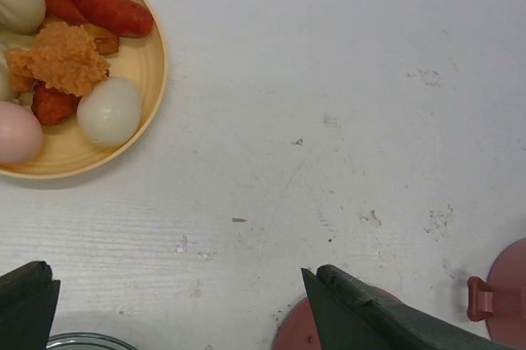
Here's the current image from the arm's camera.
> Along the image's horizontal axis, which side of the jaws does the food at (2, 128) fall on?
Left.
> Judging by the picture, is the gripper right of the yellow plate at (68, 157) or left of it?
Right.
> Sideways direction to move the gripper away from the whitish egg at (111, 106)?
Right.
